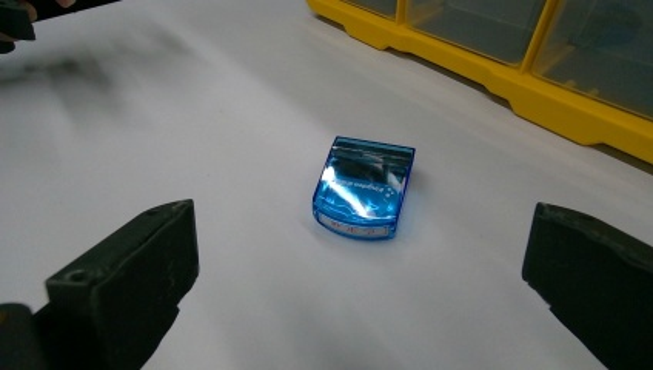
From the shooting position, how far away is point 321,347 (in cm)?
14.8

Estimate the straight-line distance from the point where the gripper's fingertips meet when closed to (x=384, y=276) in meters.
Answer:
0.072

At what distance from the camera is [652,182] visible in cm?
19.3

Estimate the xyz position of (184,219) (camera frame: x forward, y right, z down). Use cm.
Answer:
(8.2, -3.5, 0.9)

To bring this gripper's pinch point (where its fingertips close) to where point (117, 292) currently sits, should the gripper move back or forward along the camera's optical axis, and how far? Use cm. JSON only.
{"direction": "back", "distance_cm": 5.2}

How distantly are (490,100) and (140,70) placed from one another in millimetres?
331

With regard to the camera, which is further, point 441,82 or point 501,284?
point 441,82

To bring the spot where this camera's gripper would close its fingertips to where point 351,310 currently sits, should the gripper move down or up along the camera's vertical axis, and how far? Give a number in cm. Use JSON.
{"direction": "down", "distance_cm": 5.3}

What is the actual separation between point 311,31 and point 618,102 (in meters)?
0.280

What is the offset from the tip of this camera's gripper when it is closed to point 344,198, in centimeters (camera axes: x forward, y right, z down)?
(6.9, 0.1, 0.1)

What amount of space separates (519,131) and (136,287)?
9.71 inches

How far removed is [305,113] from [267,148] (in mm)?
47

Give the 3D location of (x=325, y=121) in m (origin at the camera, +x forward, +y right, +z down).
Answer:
(0.258, 0.000, -0.049)

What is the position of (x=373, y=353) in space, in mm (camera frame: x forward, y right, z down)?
(145, 21, 73)

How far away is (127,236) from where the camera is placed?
0.070 meters

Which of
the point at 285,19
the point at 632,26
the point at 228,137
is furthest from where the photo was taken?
the point at 285,19

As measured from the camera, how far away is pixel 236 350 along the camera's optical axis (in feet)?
0.493

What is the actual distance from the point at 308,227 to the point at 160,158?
13.0 centimetres

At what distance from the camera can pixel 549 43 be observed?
21.5 cm

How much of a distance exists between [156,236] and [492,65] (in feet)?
0.849

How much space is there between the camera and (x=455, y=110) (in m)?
0.254

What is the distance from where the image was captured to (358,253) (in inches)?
7.03

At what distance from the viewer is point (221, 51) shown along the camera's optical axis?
0.353m

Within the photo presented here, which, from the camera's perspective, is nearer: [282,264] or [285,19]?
[282,264]

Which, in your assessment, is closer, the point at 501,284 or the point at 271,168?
the point at 501,284

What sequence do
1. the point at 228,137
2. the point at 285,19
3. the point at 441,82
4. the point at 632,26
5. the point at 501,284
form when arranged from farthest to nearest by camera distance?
the point at 285,19 > the point at 441,82 > the point at 228,137 > the point at 632,26 > the point at 501,284

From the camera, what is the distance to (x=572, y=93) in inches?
8.55
